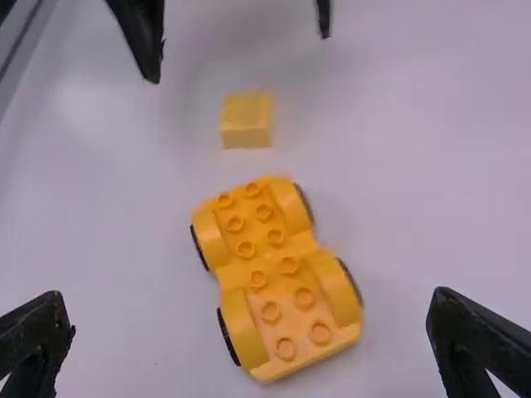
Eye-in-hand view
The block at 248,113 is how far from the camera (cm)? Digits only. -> 24.7
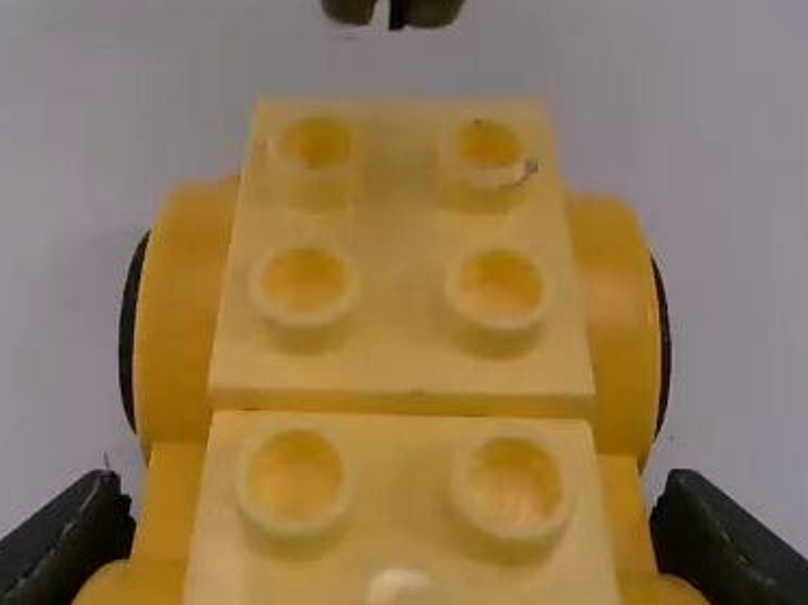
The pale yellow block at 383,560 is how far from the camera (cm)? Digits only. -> 6.1
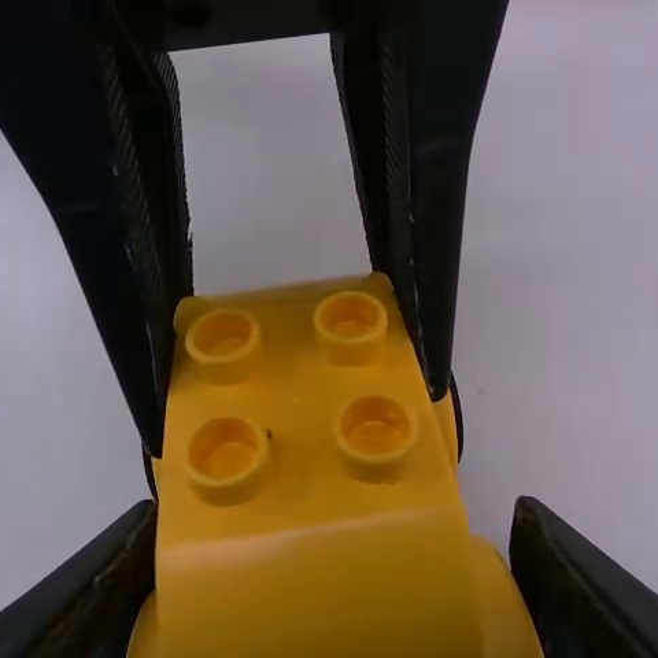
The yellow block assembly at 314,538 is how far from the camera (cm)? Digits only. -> 6.2
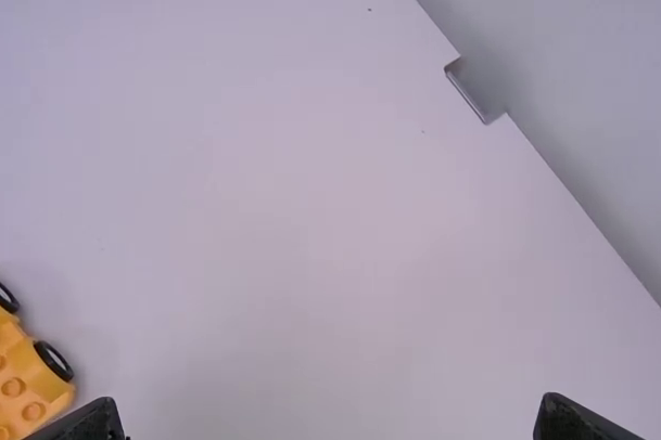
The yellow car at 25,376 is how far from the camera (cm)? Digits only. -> 21.2
